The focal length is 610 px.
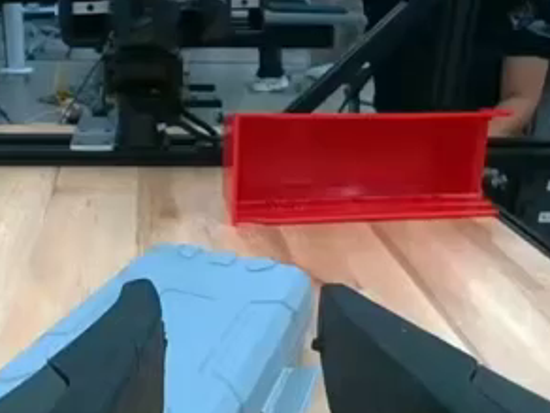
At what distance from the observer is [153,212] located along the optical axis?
596 mm

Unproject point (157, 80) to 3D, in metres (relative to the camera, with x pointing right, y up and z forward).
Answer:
(-0.136, 0.144, 0.689)

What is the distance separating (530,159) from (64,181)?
54.0 cm

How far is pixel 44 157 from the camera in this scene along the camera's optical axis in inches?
27.62

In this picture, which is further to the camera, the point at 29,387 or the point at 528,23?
the point at 528,23

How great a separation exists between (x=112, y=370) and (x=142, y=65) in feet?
2.116

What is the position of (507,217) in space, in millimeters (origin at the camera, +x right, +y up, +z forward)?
(228, -12, 642)

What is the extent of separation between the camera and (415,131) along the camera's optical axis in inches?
25.04

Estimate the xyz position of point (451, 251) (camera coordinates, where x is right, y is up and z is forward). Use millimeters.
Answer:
(154, -41, 569)

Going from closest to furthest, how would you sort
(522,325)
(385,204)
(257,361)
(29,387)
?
(29,387) < (257,361) < (522,325) < (385,204)

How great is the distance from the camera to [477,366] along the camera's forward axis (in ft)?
0.256

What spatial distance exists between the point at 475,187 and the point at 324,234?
0.195 metres

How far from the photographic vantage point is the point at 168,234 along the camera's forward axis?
1.797 ft

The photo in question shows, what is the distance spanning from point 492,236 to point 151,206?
32.8cm

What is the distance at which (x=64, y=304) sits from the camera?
42.9cm

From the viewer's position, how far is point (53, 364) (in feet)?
0.228

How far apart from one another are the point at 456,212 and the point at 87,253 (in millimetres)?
372

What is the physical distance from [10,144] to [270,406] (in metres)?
0.578

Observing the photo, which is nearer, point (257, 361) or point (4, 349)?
point (257, 361)

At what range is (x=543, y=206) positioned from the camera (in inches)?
31.06

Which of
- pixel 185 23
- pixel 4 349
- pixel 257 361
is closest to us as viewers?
pixel 257 361

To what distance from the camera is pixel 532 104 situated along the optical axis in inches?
34.49

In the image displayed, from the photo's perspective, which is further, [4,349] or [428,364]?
[4,349]
